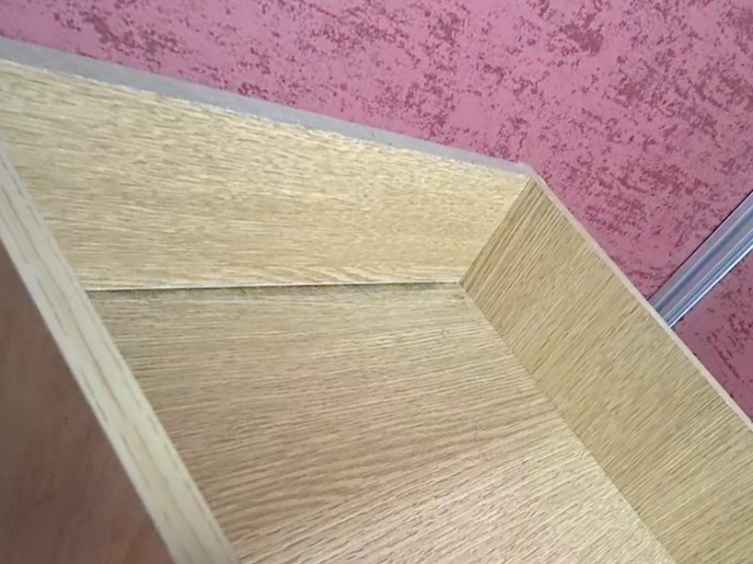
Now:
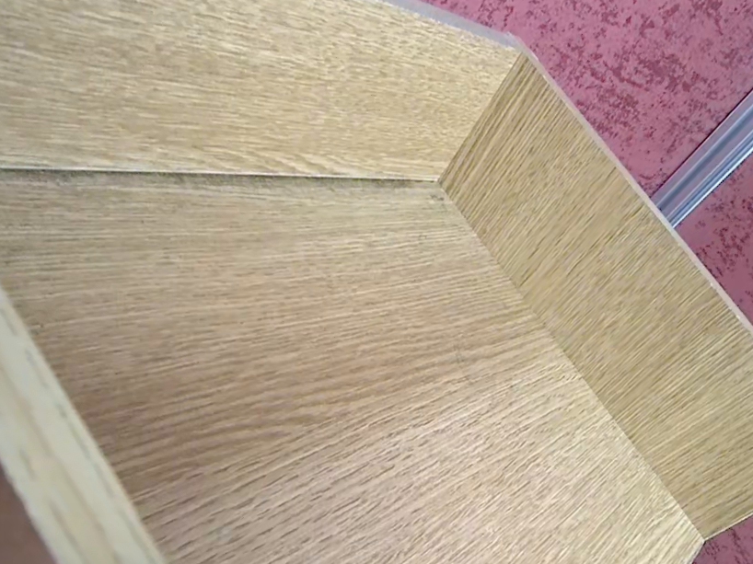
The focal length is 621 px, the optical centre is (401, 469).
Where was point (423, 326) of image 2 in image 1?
[446, 410]
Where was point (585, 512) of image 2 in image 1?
out of view
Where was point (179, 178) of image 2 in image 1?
[244, 292]
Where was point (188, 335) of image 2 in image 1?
[249, 421]
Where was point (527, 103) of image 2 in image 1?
[536, 219]
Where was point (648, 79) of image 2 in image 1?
[653, 186]
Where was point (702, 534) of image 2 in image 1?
out of view
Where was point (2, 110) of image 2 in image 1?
[116, 249]
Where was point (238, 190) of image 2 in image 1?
[291, 300]
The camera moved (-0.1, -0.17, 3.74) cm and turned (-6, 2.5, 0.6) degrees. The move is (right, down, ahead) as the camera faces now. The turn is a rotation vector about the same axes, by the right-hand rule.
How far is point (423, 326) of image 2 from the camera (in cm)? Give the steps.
In image 1: (446, 410)
Lens distortion: small, but non-square pixels can throw off triangulation
Depth by eye ≈ 28.4 cm
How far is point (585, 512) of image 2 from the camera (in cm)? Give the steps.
In image 1: out of view, so can't triangulate
Depth by eye ≈ 28.6 cm
